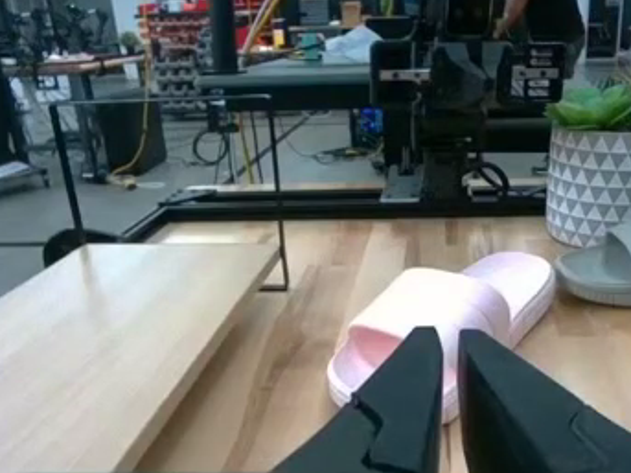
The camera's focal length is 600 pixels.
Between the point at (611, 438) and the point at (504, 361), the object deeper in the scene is the point at (504, 361).
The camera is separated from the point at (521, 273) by 17.2 in.
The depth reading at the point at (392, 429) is 2.6 in.
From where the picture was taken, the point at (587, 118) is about 22.9 in away.
